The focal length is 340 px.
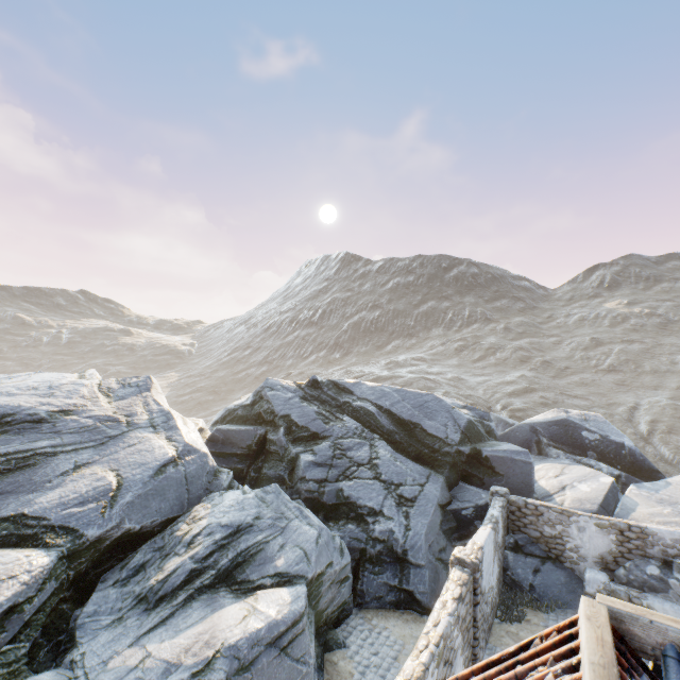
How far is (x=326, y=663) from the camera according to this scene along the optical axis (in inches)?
368

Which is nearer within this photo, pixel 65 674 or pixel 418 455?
pixel 65 674

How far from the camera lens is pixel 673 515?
14062 millimetres

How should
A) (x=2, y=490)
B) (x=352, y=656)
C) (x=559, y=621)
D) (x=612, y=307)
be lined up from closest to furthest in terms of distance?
(x=352, y=656), (x=2, y=490), (x=559, y=621), (x=612, y=307)

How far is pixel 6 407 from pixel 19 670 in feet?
28.8

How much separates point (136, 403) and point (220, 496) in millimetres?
6419

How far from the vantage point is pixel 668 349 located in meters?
54.6

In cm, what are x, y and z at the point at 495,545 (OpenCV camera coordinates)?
(533, 704, 1165)

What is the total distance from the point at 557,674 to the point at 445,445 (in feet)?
47.6

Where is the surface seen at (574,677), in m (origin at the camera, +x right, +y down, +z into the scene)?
(1.80, 2.59, 2.61)

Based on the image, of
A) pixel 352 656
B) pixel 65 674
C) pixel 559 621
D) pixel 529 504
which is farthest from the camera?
pixel 529 504

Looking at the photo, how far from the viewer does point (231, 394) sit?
257 feet

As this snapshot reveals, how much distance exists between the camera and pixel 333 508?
44.0ft

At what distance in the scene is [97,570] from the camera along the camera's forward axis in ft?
31.9

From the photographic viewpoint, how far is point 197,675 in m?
6.78

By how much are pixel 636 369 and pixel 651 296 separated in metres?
42.7

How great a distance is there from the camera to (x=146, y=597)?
8.85 metres

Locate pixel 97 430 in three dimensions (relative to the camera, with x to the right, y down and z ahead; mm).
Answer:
(-9378, 3509, 13133)

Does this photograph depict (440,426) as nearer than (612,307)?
Yes

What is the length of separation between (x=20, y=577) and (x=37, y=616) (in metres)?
1.25

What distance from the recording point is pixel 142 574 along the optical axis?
958 cm

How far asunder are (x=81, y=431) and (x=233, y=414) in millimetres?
8688

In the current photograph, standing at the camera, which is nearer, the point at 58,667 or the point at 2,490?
the point at 58,667
